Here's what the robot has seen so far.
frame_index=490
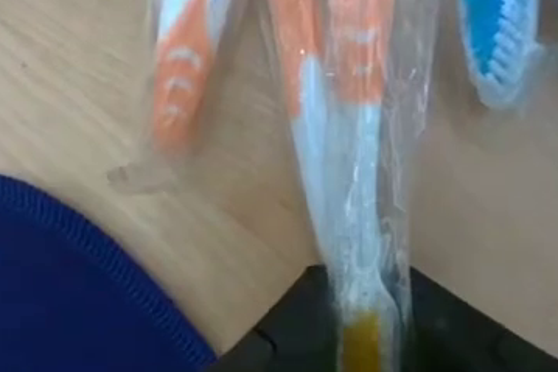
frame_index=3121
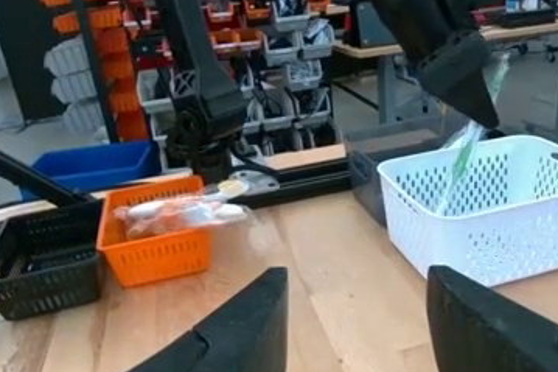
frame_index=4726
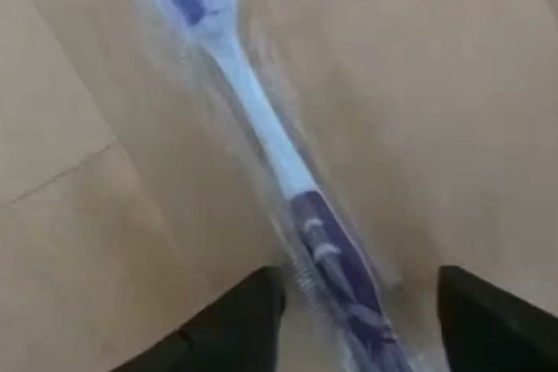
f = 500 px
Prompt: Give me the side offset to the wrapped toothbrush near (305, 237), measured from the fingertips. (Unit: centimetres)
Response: 1.1 centimetres left

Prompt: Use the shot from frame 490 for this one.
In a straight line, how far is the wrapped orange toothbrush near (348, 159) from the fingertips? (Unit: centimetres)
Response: 2.9 centimetres

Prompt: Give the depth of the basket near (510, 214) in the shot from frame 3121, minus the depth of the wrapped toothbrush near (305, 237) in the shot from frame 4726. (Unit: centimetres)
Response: 30.4 centimetres

